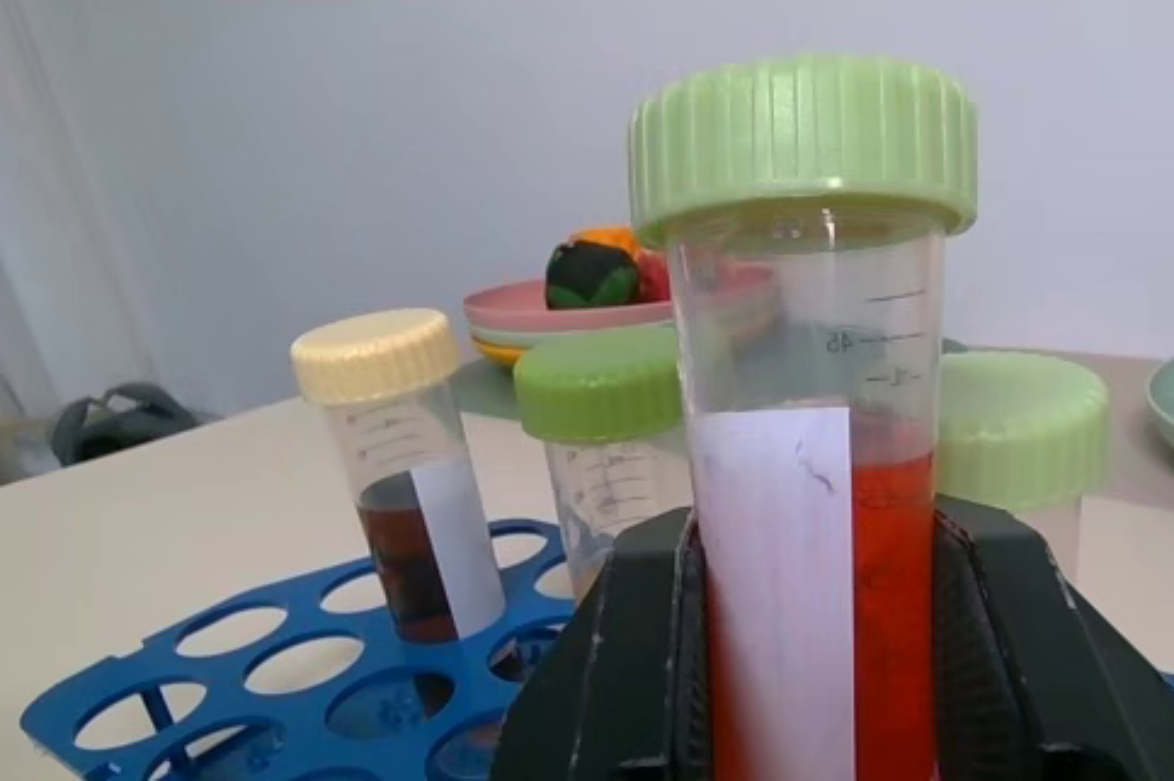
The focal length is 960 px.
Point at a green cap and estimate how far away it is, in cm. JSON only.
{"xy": [808, 127], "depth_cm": 7.4}
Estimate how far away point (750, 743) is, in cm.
8.7
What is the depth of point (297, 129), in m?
0.87
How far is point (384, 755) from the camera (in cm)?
18.8
